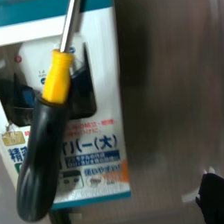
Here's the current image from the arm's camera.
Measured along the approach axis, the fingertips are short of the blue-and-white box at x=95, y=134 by 37 mm.
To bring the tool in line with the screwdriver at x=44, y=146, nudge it left.
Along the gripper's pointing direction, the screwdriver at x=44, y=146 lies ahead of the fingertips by 23 mm.
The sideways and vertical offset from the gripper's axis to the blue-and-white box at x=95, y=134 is 3 mm to the right and 6 mm up.
